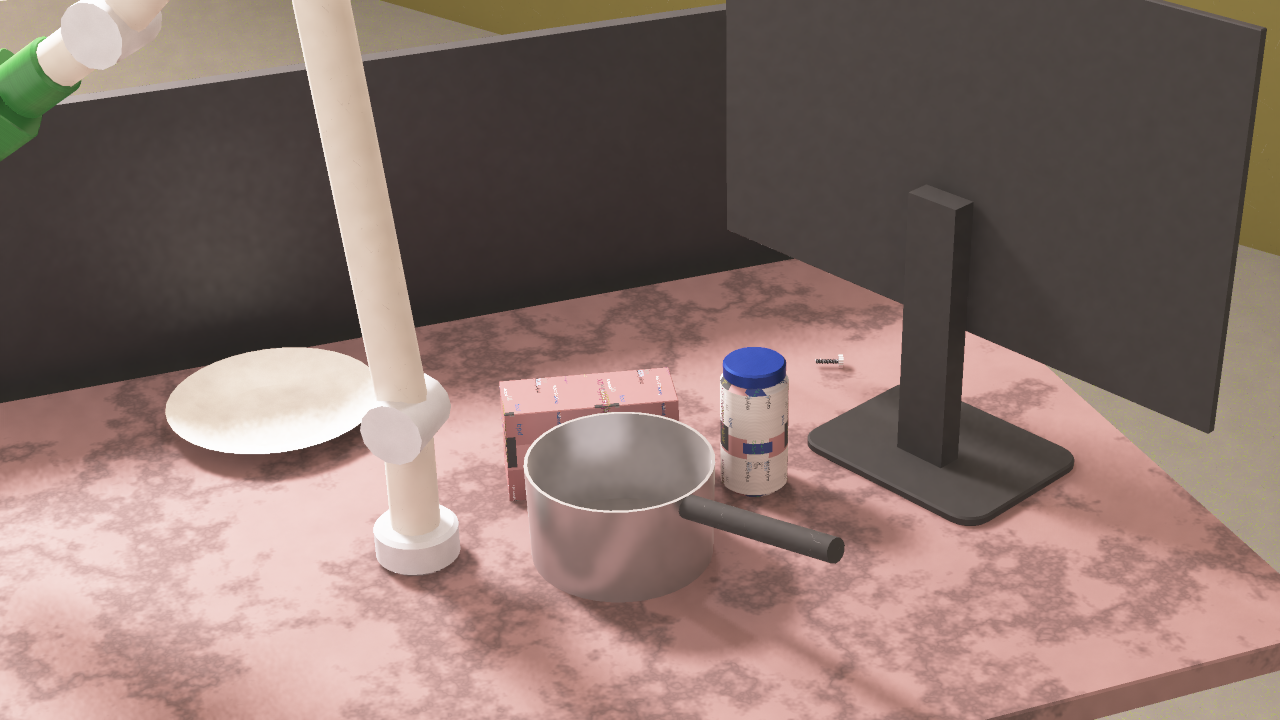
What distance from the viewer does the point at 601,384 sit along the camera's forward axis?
1.908 m

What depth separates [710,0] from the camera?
497.4 cm

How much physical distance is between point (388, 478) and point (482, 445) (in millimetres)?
230

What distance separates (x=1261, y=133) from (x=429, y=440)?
2.839 meters

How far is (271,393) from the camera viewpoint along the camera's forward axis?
2093 millimetres

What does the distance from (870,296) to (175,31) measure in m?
3.779

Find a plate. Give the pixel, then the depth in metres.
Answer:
(271, 400), 2.080 metres

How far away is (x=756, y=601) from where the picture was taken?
175.8cm

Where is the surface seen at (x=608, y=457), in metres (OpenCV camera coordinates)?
(-0.029, 0.091, 1.880)

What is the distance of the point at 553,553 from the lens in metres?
1.764

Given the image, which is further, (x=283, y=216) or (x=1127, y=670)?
(x=283, y=216)

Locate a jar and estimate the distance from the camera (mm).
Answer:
(754, 421), 1858 mm

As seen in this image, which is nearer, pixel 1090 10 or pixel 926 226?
pixel 1090 10

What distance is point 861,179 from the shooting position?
1.906 metres

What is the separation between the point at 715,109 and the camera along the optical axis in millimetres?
2263

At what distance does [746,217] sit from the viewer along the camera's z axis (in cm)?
204.9

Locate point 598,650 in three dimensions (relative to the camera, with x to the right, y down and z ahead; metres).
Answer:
(-0.035, 0.245, 1.702)

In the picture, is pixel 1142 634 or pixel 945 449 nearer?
pixel 1142 634

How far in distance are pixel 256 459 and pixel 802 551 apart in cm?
62.1
